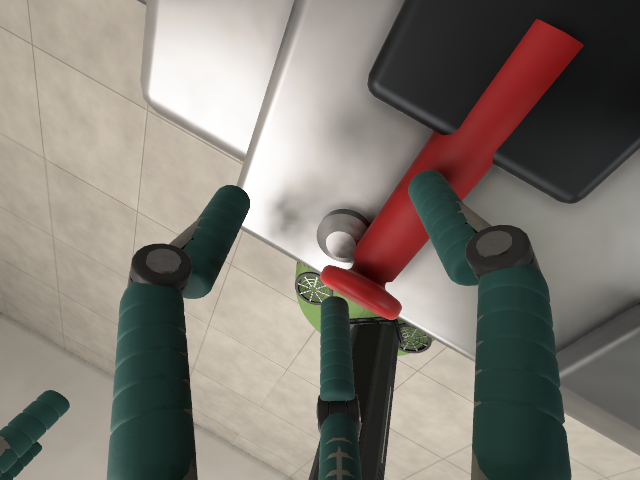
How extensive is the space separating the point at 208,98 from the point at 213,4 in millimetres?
48

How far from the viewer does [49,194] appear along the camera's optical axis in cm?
160.8

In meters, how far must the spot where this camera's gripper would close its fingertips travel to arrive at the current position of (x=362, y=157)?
0.050

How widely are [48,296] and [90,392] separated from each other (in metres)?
0.773

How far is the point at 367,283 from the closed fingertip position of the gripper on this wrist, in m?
0.026

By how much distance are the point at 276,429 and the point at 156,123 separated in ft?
6.496

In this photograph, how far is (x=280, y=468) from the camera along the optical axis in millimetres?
2432

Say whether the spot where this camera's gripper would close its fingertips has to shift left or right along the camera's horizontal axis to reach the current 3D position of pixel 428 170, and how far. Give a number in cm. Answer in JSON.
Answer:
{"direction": "right", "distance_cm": 3.5}

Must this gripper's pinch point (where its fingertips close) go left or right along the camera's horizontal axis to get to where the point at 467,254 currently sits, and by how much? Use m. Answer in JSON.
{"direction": "right", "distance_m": 0.032}

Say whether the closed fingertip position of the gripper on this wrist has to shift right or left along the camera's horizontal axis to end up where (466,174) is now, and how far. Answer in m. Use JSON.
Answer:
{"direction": "right", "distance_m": 0.050}

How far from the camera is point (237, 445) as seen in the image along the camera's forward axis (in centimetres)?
244.7

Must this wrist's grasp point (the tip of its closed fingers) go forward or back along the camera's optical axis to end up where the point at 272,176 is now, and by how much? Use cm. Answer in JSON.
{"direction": "forward", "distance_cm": 4.1}

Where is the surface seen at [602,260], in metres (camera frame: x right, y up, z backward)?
(0.127, -0.009, -0.144)

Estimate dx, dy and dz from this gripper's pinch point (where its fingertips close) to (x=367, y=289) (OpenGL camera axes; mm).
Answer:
(17, -18, -11)

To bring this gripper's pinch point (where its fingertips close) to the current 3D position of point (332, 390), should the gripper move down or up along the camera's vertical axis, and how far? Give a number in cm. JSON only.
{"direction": "down", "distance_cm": 5.4}

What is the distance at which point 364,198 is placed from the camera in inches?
6.36

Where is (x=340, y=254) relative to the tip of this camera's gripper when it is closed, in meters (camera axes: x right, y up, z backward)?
(0.007, -0.004, -0.038)

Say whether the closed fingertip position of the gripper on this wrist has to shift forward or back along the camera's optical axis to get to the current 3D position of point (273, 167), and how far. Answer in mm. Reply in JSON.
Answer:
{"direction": "forward", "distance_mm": 38}

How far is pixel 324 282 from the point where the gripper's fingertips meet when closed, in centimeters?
3.3

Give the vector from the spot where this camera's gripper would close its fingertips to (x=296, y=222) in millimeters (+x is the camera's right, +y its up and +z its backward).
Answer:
(-17, 13, -51)
